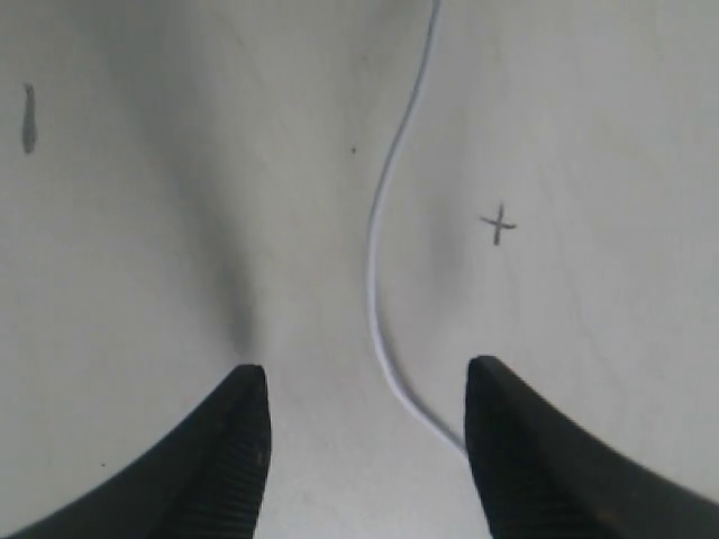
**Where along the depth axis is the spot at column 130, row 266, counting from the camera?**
12.6 centimeters

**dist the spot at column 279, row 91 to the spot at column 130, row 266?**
5.2 centimeters

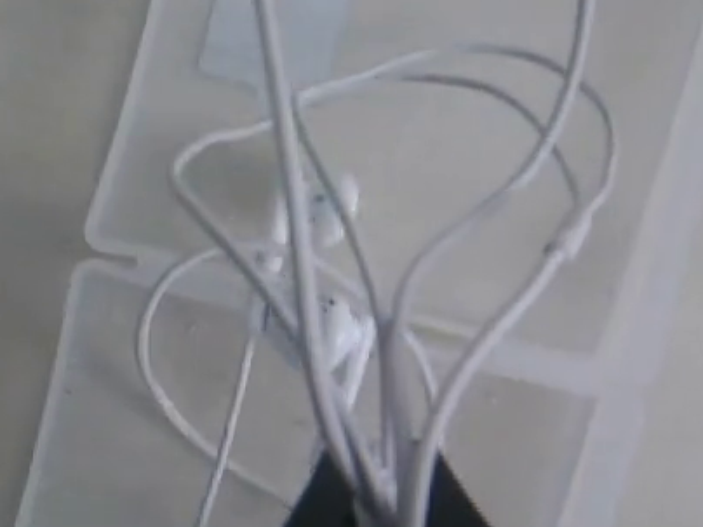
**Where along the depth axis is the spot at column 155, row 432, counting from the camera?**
17.3 centimeters

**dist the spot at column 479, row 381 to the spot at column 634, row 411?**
3.6 centimeters

